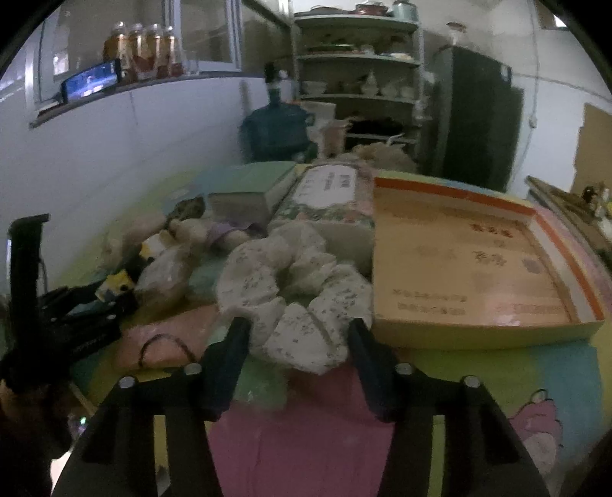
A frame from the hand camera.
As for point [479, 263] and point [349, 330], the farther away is point [479, 263].
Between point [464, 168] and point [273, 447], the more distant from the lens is point [464, 168].
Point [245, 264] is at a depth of 14cm.
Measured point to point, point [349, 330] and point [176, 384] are 8cm apart.
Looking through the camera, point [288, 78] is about 137cm away.
